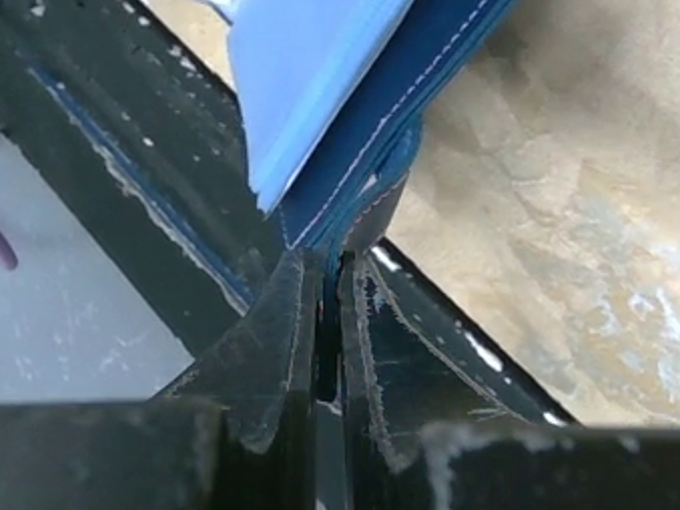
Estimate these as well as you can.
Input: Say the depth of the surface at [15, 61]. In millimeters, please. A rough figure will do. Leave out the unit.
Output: 325
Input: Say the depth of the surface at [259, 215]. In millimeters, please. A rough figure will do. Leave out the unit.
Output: 264
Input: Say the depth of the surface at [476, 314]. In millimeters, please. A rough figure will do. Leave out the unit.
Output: 223
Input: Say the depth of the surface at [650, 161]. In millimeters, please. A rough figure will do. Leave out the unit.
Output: 172
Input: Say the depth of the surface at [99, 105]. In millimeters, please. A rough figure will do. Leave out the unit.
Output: 302
